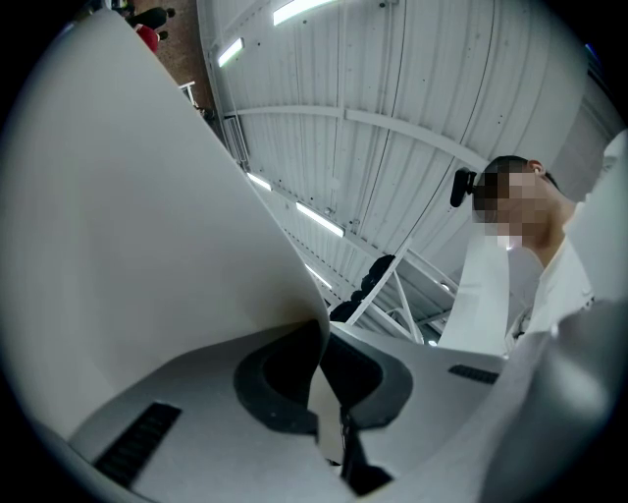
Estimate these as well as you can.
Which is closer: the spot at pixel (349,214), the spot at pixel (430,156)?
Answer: spot at pixel (430,156)
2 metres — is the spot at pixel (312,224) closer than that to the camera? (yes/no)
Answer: no
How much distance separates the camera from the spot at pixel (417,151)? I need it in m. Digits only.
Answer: 1.26
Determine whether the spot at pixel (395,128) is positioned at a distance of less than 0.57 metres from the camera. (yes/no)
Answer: no
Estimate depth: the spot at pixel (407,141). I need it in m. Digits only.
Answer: 1.27
